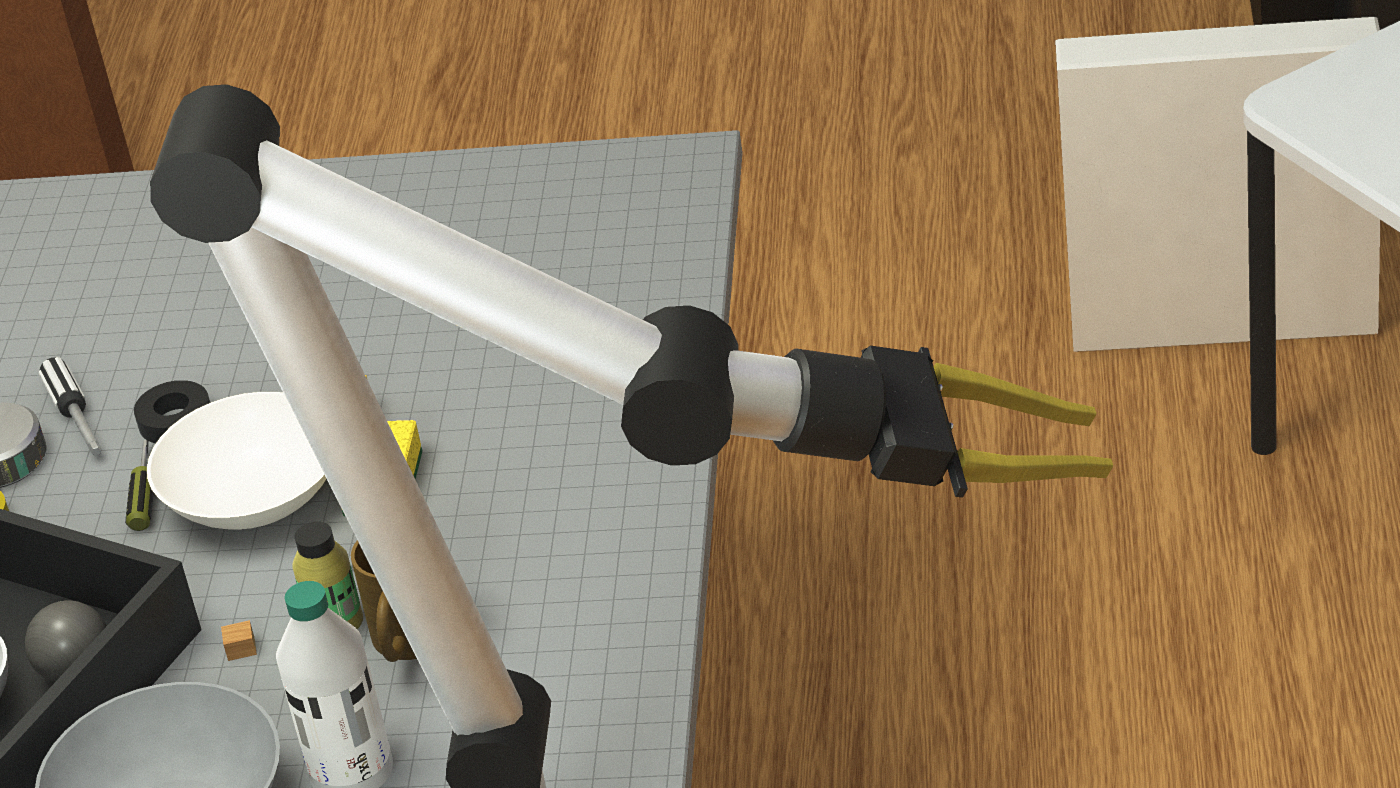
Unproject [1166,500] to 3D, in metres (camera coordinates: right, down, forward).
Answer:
(0.514, 0.117, 3.460)

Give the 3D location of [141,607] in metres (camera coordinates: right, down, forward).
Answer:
(-0.441, 0.169, 2.480)

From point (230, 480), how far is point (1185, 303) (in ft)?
4.416

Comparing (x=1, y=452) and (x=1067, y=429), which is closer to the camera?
(x=1, y=452)

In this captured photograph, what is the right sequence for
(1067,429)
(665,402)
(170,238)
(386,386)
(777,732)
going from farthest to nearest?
(1067,429)
(777,732)
(170,238)
(386,386)
(665,402)

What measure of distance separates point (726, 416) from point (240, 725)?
2.227 ft

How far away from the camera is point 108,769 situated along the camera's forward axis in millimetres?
2419

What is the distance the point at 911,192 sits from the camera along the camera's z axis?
3974 millimetres

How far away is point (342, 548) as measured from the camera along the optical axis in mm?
2510

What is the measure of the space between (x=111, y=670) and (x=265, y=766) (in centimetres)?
16.8

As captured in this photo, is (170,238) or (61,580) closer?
(61,580)

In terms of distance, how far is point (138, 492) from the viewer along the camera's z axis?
2.678 m

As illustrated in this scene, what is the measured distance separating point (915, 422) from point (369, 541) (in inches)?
15.28

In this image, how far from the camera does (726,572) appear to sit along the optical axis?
345.4 cm

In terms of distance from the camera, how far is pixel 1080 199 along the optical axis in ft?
11.619

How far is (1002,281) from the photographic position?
3806mm

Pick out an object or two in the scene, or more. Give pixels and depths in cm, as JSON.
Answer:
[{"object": "block", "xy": [238, 640], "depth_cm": 251.9}, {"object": "bowl", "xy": [236, 463], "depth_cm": 271.8}]

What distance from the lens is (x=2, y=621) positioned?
8.515ft
